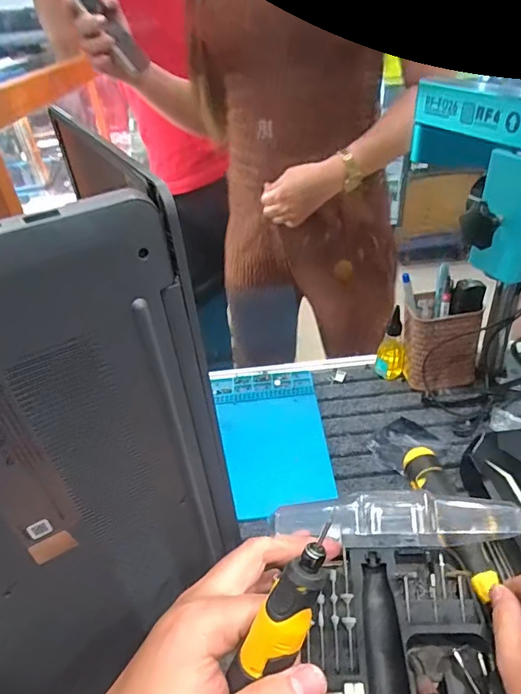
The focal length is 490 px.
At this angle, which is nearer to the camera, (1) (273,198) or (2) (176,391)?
(2) (176,391)

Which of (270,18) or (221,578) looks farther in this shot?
(270,18)

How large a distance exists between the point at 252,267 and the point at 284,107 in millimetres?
278

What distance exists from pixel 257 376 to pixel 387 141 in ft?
1.348

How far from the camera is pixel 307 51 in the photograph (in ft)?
2.825

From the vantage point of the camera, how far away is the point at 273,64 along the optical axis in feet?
2.877

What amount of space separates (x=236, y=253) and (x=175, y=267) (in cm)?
83.5

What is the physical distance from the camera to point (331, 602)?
375 mm

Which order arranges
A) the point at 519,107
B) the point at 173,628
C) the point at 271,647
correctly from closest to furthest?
the point at 271,647 → the point at 173,628 → the point at 519,107

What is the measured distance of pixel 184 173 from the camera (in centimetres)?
131.8

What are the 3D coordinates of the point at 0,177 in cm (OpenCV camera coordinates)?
(-29.9, -18.7, 61.9)

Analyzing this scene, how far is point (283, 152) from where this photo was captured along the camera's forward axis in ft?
3.118

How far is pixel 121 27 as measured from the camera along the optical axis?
33.05 inches

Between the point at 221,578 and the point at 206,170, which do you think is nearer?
the point at 221,578

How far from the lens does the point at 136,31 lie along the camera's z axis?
1876 mm

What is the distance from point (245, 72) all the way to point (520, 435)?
71.7cm

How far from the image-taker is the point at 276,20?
84.3 cm

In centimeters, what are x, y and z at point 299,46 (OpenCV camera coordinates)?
(6.3, -46.1, 86.0)

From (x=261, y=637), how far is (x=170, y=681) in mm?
49

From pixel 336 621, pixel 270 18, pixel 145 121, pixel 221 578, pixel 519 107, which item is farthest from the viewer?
pixel 145 121

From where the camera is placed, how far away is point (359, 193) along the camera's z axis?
1.041m

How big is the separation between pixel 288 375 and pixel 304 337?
0.483 metres

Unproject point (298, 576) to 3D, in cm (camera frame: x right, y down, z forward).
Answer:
(1.7, 10.7, 21.3)
